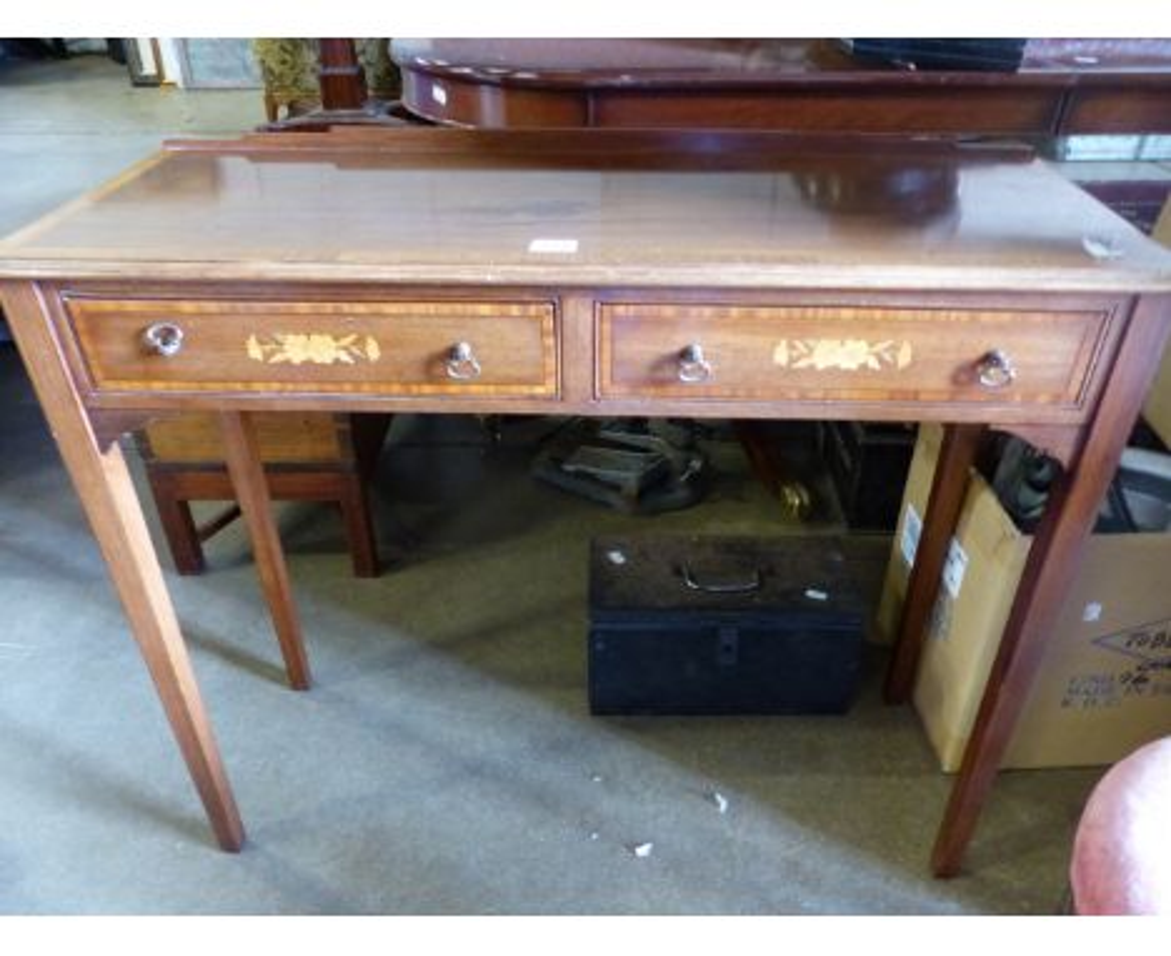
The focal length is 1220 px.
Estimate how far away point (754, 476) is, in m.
2.298
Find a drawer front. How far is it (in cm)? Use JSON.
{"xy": [849, 354], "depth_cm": 118.2}
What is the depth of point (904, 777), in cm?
164.2
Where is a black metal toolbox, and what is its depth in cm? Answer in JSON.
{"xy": [721, 626], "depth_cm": 164.3}
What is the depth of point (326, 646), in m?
1.860
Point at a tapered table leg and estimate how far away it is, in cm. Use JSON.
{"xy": [263, 541], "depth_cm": 162.0}
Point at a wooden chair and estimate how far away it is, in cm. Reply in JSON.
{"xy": [286, 469], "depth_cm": 190.5}
